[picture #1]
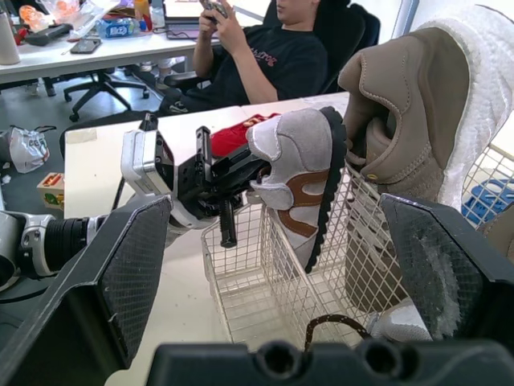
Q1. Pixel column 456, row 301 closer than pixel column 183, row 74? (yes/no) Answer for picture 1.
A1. Yes

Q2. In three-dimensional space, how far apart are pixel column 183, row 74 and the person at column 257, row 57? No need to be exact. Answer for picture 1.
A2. About 340 millimeters

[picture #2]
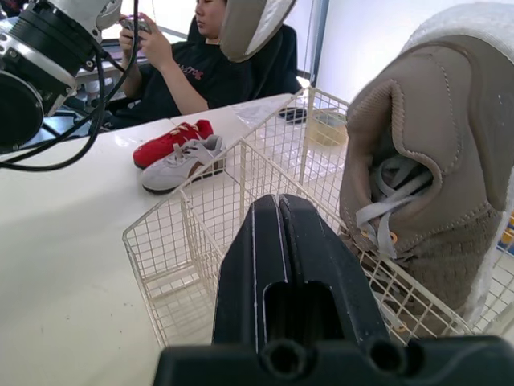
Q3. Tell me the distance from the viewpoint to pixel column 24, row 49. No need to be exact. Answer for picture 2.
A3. About 259 millimeters

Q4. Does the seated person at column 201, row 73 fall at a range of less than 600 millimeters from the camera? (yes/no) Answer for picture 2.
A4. No

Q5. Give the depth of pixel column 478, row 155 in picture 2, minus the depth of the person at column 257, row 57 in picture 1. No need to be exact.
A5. -880 millimeters

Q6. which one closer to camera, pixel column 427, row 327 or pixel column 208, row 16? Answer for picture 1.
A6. Pixel column 427, row 327

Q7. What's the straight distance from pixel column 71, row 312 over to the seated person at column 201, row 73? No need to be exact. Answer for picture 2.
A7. About 828 millimeters

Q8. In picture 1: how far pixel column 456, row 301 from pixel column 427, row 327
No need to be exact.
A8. About 13 millimeters

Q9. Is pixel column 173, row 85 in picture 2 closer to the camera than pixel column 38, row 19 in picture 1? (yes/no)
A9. Yes

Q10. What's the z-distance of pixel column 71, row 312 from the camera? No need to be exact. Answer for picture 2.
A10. About 352 millimeters

